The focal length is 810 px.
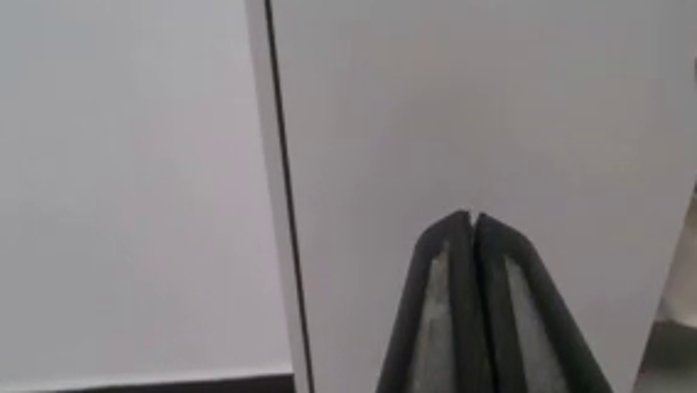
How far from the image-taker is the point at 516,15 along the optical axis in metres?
0.359

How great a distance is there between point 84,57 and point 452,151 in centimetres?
35.5

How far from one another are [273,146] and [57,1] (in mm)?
311

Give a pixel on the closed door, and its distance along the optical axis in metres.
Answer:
[482, 23], 0.360 metres

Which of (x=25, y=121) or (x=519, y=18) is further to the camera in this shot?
(x=25, y=121)

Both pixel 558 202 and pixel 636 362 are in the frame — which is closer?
pixel 558 202

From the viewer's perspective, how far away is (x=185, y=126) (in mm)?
671

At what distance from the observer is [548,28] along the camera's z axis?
14.31 inches

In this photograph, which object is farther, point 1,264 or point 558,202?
point 1,264

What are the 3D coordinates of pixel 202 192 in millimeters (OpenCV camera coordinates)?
(-126, -2, 711)

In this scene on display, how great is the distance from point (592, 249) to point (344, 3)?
0.672 feet

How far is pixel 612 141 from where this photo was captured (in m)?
0.404

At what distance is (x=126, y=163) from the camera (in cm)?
69.0

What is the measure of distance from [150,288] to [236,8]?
29.4 centimetres

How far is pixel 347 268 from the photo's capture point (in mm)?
436

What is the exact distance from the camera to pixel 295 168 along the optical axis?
0.394m

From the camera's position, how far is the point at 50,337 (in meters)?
0.803

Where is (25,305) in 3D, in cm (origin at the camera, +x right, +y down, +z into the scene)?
(-30.6, 10.5, 77.8)
